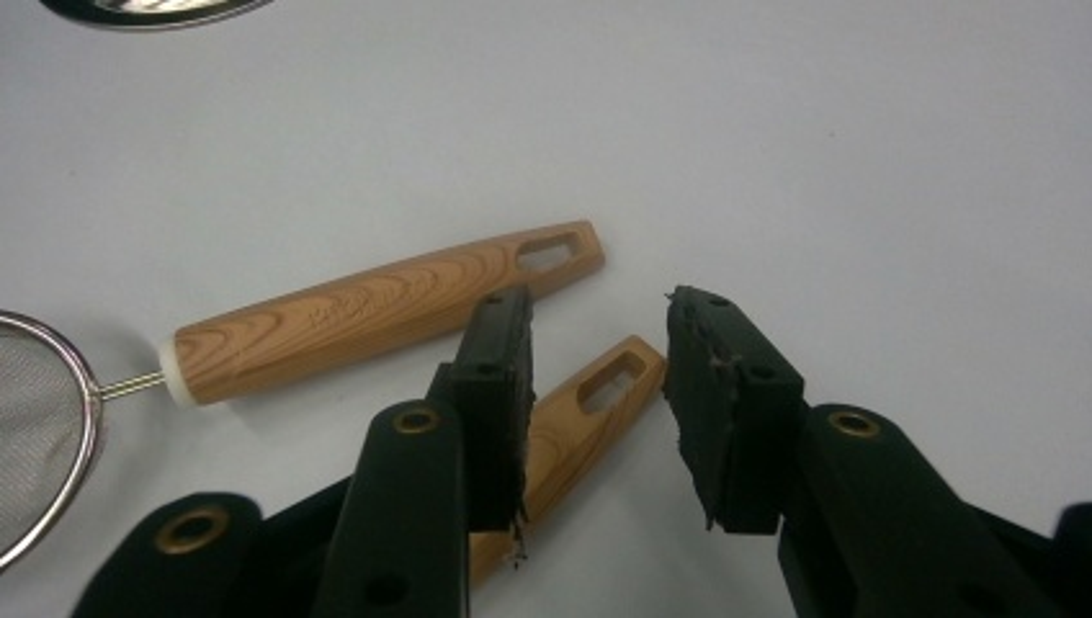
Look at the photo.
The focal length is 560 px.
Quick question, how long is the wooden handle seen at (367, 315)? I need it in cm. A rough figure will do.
I'd guess 12 cm.
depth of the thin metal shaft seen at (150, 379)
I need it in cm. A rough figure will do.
I'd say 14 cm.
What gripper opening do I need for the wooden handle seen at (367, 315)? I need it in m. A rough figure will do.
0.02 m or so.
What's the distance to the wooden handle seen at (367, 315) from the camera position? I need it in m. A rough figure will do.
The camera is 0.15 m from the wooden handle seen at (367, 315).
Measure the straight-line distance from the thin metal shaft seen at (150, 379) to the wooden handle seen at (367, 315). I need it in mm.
Roughly 55 mm.
